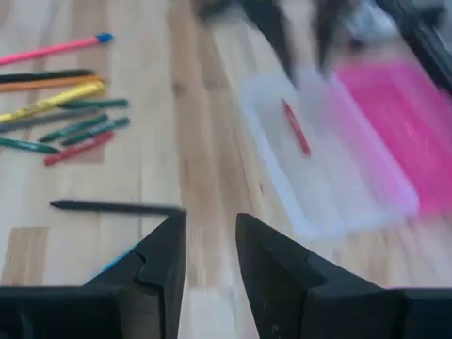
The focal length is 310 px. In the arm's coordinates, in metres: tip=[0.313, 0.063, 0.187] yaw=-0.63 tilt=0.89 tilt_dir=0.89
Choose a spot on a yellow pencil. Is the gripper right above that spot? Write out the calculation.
Yellow pencil: at (88, 88)
Where the gripper would land: (181, 300)
Offset right in the picture ≈ -0.123 m
Offset up in the picture ≈ 0.257 m
Picture right, in the arm's axes = (cos(yaw), sin(yaw)) = (cos(-0.63), sin(-0.63)) = (0.808, -0.589)
Picture up, in the arm's axes = (-sin(yaw), cos(yaw)) = (0.589, 0.808)
Move = offset right × picture right + offset up × picture up = -0.123 × (0.808, -0.589) + 0.257 × (0.589, 0.808) = (0.052, 0.280) m
Goal = tip + move = (0.313, 0.063) + (0.052, 0.280) = (0.365, 0.343) m
Length of the move = √(0.052² + 0.280²) = 0.285 m
Lined up (within 0.02 m)? 0.285 ≥ 0.02, so no
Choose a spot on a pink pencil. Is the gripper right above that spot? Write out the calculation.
Pink pencil: at (103, 38)
Where the gripper would land: (181, 300)
Offset right in the picture ≈ -0.120 m
Offset up in the picture ≈ 0.367 m
Picture right, in the arm's axes = (cos(yaw), sin(yaw)) = (cos(-0.63), sin(-0.63)) = (0.808, -0.589)
Picture up, in the arm's axes = (-sin(yaw), cos(yaw)) = (0.589, 0.808)
Move = offset right × picture right + offset up × picture up = -0.120 × (0.808, -0.589) + 0.367 × (0.589, 0.808) = (0.119, 0.367) m
Goal = tip + move = (0.313, 0.063) + (0.119, 0.367) = (0.432, 0.430) m
Length of the move = √(0.119² + 0.367²) = 0.386 m
Lined up (within 0.02 m)? 0.386 ≥ 0.02, so no
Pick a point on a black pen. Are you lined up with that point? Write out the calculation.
Black pen: at (22, 76)
Where the gripper would land: (181, 300)
Offset right in the picture ≈ -0.216 m
Offset up in the picture ≈ 0.277 m
Picture right, in the arm's axes = (cos(yaw), sin(yaw)) = (cos(-0.63), sin(-0.63)) = (0.808, -0.589)
Picture up, in the arm's axes = (-sin(yaw), cos(yaw)) = (0.589, 0.808)
Move = offset right × picture right + offset up × picture up = -0.216 × (0.808, -0.589) + 0.277 × (0.589, 0.808) = (-0.011, 0.351) m
Goal = tip + move = (0.313, 0.063) + (-0.011, 0.351) = (0.302, 0.414) m
Length of the move = √((-0.011)² + 0.351²) = 0.351 m
Lined up (within 0.02 m)? 0.351 ≥ 0.02, so no
